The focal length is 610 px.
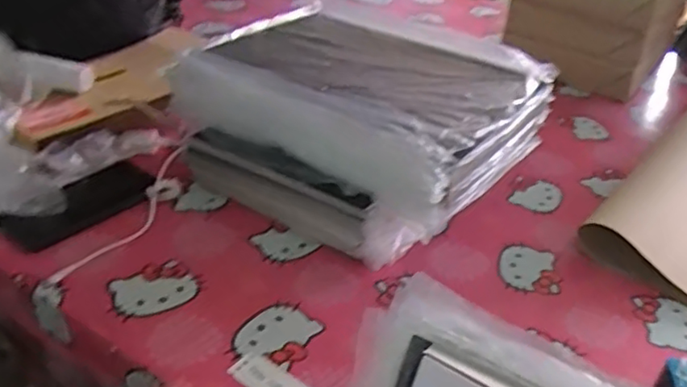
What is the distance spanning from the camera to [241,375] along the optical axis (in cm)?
55.9

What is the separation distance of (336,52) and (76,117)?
322 millimetres

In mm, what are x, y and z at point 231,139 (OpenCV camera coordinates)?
(-131, -63, 777)

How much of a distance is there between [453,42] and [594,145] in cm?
28.0

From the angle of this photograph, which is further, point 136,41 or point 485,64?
point 136,41

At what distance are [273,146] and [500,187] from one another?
303mm

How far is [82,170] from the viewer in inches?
31.35

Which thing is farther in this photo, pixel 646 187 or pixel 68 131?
pixel 68 131

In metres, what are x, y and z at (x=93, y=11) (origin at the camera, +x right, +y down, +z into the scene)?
(-0.322, -0.236, 0.899)

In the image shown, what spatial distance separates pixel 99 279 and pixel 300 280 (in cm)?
19.9

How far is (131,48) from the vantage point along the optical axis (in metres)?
0.965

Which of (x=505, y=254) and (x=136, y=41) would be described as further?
(x=136, y=41)

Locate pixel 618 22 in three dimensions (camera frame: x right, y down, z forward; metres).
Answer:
(0.453, -0.283, 0.977)

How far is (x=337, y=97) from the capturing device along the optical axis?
73.8 cm

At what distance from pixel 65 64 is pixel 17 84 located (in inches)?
2.94

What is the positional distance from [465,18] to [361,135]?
2.725 ft

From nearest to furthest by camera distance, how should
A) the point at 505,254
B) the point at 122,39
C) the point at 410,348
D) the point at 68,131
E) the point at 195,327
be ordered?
the point at 410,348, the point at 195,327, the point at 505,254, the point at 68,131, the point at 122,39

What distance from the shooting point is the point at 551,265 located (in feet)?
2.238

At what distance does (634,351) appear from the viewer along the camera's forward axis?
0.573m

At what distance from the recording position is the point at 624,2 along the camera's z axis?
0.953 meters

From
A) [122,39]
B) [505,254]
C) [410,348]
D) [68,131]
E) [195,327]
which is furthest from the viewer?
[122,39]

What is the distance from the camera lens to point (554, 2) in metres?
1.009

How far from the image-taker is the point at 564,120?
0.983 m
